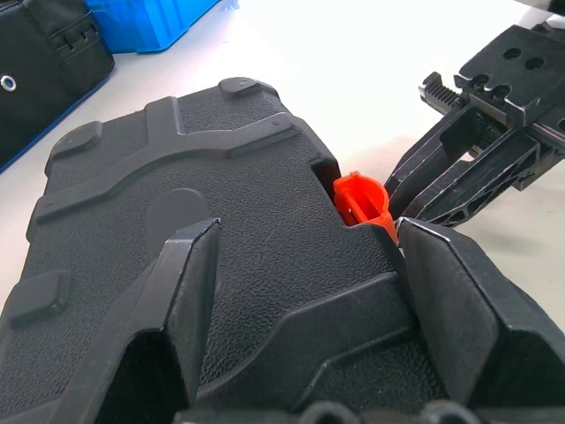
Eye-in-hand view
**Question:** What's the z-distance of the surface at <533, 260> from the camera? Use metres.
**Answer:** 0.158 metres.

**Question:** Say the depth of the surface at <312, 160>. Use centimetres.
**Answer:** 15.0 centimetres.

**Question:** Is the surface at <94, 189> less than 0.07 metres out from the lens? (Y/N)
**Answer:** N.

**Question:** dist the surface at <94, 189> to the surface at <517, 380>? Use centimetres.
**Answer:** 16.6 centimetres.

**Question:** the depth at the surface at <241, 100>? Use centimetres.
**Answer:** 19.0 centimetres.

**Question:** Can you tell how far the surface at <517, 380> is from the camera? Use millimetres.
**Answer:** 61 millimetres.

